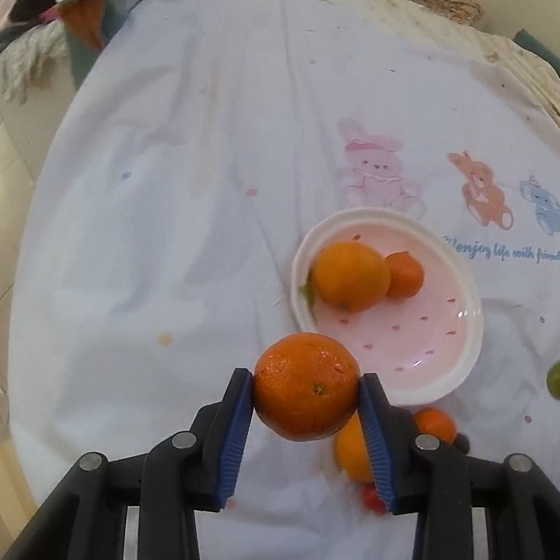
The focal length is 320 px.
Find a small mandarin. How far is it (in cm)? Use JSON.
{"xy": [403, 276], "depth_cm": 28.9}
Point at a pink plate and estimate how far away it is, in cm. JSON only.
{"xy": [433, 350], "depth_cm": 29.4}
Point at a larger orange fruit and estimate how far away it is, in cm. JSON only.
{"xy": [350, 276], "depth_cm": 24.9}
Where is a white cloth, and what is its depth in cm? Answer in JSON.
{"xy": [177, 235], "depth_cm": 25.7}
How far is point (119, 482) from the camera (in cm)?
6.3
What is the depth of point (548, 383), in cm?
18.2
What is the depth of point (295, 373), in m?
0.109
